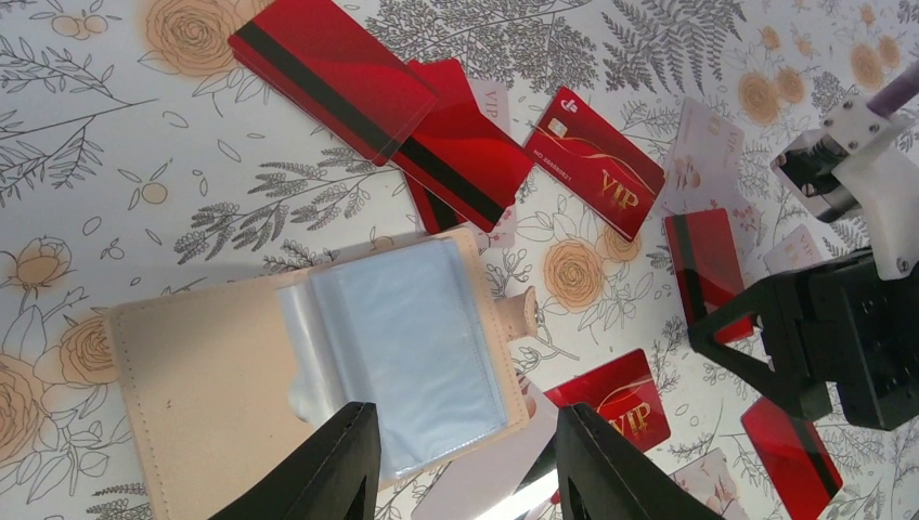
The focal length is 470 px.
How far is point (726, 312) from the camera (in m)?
0.247
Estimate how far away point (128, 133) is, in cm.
19.5
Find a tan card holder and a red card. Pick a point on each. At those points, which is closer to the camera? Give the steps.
Tan card holder: pixel (199, 341), depth ≈ 17.8 cm
Red card: pixel (592, 157), depth ≈ 27.7 cm
Comparison: 17.8 < 27.7
Closer: tan card holder
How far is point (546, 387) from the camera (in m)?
0.245
